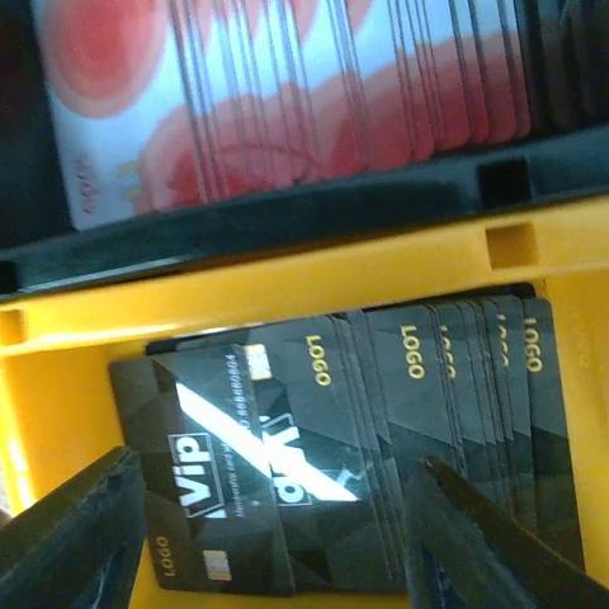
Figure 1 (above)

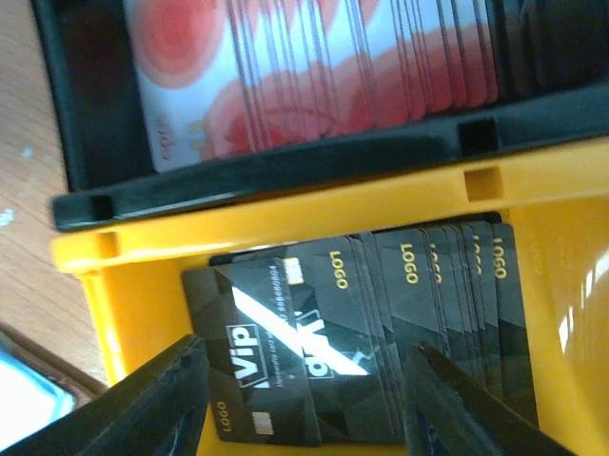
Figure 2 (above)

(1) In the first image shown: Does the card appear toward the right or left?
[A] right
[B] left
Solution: [A]
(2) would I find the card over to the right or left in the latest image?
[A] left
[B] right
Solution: [B]
